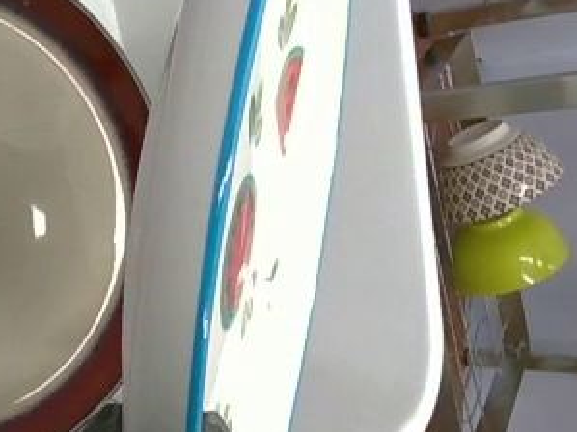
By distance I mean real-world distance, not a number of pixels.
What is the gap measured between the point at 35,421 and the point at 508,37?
28.26 inches

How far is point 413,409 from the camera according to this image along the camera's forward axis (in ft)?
1.067

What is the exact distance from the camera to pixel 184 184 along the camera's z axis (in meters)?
0.100

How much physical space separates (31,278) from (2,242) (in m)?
0.021

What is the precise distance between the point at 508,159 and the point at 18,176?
483 millimetres

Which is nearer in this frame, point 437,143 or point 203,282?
point 203,282

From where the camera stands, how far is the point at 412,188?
1.107 feet

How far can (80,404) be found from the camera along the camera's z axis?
1.030ft

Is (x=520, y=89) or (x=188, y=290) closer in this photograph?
(x=188, y=290)

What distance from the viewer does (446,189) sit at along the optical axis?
0.704 m

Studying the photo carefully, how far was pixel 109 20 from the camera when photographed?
37.2 centimetres

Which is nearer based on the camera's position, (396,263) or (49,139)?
(49,139)

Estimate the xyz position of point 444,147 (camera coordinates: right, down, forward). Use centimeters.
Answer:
(14.0, -6.1, 71.5)

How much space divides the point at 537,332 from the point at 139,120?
2.183 feet

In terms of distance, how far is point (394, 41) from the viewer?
0.325 metres

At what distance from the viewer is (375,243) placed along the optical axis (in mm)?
347

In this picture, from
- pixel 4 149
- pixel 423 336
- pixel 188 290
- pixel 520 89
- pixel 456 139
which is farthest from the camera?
pixel 456 139

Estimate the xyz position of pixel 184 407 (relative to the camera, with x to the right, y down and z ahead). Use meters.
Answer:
(-0.014, 0.027, 0.102)

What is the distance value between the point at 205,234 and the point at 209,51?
0.081 ft

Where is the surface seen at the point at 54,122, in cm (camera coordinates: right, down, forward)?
(-9.9, -4.0, 31.5)

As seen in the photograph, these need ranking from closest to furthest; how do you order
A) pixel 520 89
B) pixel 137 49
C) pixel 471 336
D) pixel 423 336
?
pixel 423 336 < pixel 137 49 < pixel 520 89 < pixel 471 336

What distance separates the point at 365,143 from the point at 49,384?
0.174m

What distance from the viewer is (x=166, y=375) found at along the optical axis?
101 mm
